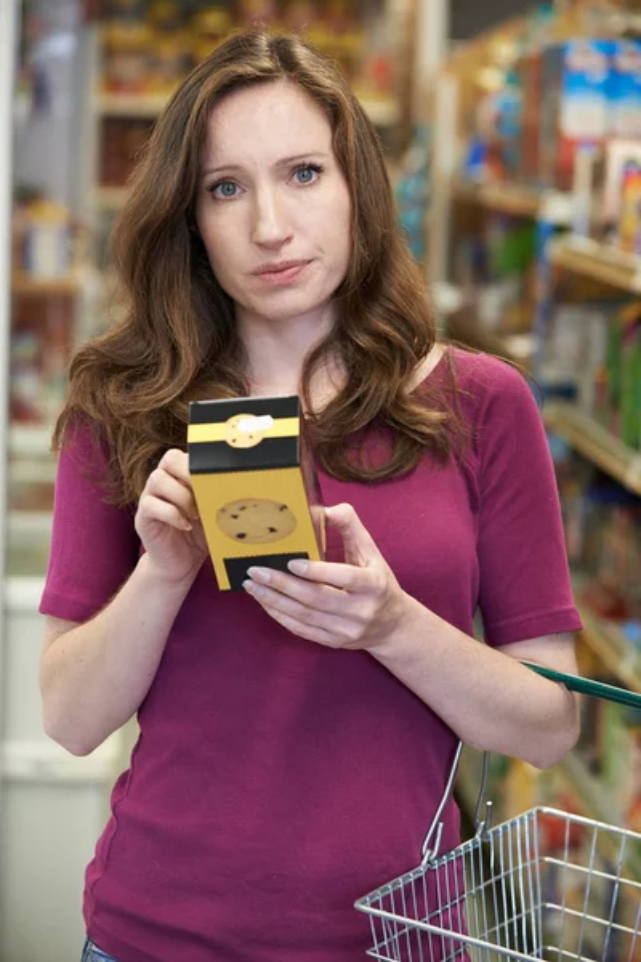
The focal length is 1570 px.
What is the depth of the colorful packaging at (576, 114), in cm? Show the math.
Edges: (577, 38), (567, 189)
Actual size: about 37.9 cm
Apparent size = sqrt((577 - 567)^2 + (189 - 38)^2) = 151 px
Distance from the camera = focal length * actual size / apparent size = 1570 * 37.9 / 151 = 394.1 cm
